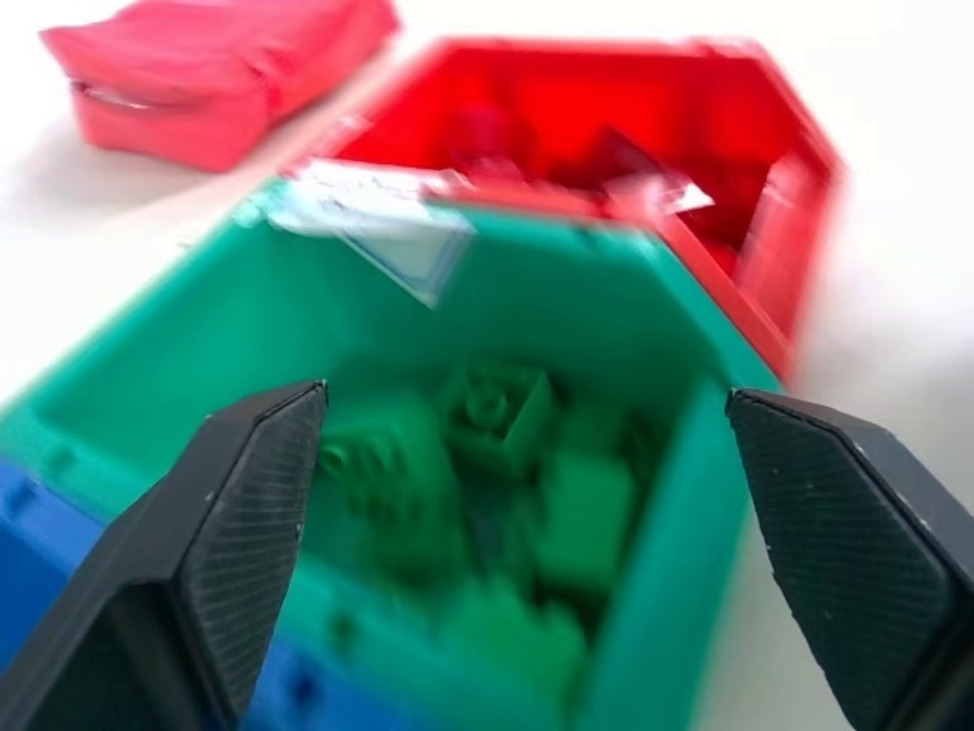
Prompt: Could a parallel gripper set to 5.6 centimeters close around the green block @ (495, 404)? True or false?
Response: True

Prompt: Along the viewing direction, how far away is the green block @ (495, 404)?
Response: 19 centimeters

